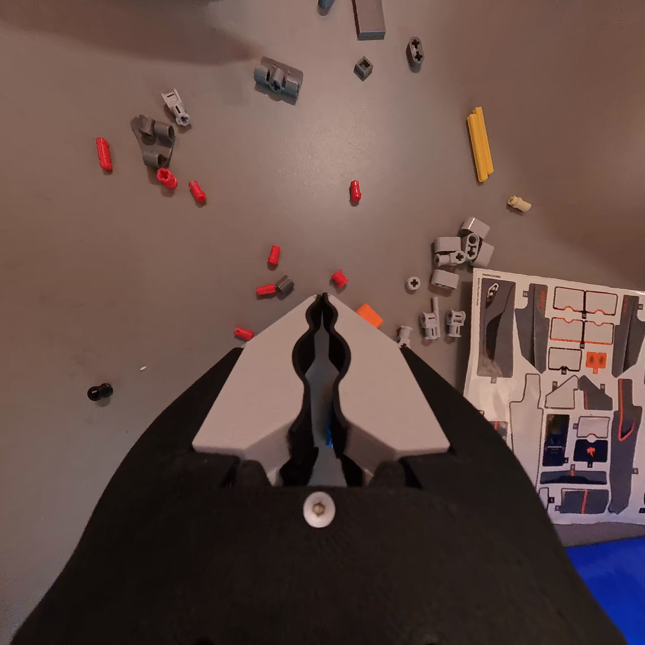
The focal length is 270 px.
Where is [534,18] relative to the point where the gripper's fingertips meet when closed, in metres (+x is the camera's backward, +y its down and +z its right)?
(-0.018, -0.176, 0.133)

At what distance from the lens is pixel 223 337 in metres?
0.150

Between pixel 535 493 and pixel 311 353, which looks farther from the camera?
pixel 311 353

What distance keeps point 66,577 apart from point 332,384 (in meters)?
0.123

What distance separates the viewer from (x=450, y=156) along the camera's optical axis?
0.165m

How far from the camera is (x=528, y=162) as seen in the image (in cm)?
17.0

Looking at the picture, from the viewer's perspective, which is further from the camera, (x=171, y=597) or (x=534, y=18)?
(x=534, y=18)

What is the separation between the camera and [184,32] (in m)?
0.148

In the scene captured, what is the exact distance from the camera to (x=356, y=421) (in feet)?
0.230

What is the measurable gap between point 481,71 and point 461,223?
0.313ft

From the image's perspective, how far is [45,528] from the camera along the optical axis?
5.50 inches

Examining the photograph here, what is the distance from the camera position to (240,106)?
152 millimetres

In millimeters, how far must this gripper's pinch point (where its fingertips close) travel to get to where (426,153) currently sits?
107

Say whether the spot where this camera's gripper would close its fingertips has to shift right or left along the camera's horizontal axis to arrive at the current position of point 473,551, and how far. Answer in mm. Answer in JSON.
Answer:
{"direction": "right", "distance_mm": 24}

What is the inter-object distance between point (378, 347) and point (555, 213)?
0.552 feet

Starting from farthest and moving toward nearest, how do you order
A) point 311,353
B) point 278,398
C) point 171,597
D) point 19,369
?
point 19,369
point 311,353
point 278,398
point 171,597

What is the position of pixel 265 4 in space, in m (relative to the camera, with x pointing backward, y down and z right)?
(-0.153, -0.180, -0.032)

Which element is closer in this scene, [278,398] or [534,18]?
[278,398]

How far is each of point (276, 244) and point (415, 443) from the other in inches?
4.92

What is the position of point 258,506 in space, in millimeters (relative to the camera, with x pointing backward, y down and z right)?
(-50, 34, -12)

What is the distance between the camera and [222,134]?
0.151m

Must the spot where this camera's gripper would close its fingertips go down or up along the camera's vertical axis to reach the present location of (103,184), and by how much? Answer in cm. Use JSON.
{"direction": "up", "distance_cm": 5.8}

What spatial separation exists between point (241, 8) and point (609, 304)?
28.2 centimetres

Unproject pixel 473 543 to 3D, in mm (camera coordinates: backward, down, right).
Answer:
(-45, 37, 25)

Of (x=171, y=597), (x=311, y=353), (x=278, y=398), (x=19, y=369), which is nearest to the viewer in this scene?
(x=171, y=597)

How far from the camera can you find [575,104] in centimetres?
17.3

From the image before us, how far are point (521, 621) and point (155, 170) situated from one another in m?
0.203
